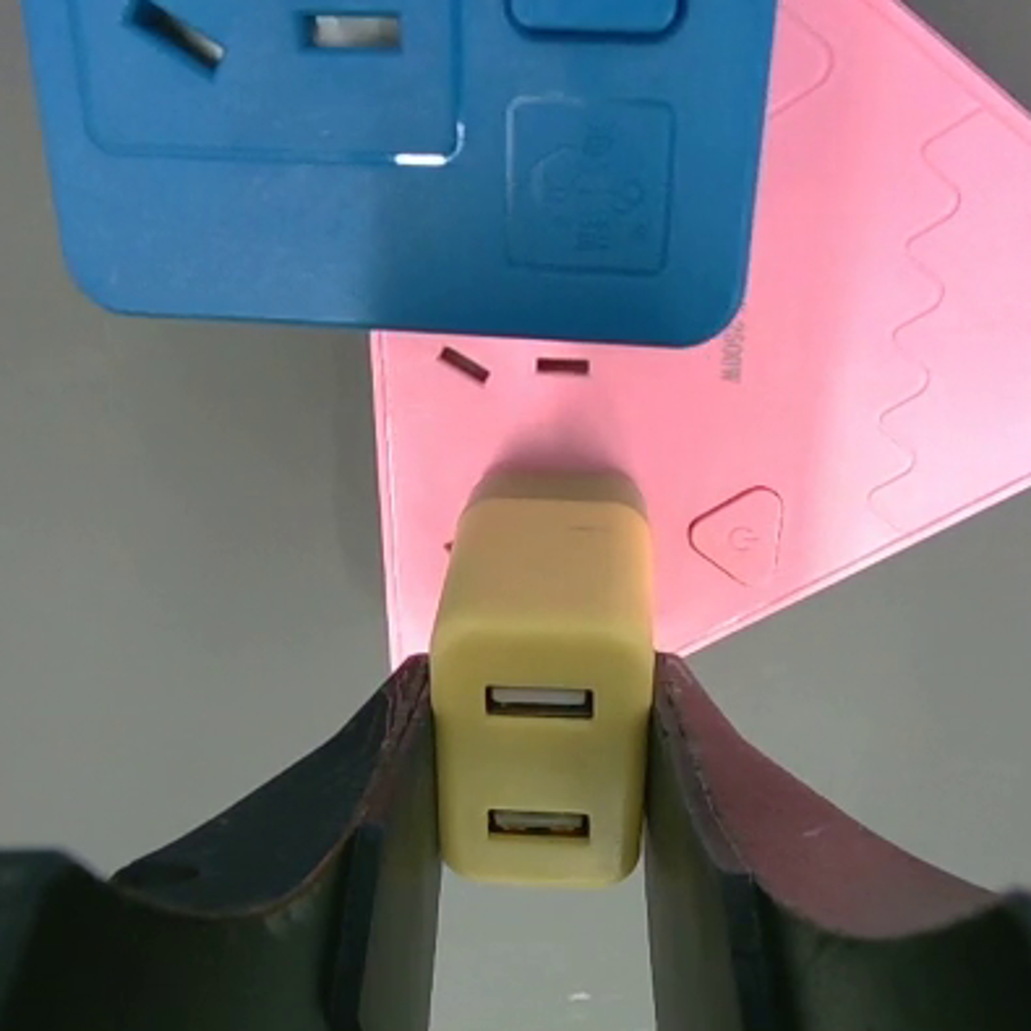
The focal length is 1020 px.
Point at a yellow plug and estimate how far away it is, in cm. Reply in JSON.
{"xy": [541, 646], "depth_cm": 11.5}
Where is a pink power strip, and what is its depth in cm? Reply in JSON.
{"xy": [967, 319], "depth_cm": 13.6}
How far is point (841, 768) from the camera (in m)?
0.218
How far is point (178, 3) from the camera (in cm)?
9.5
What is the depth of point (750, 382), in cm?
14.1
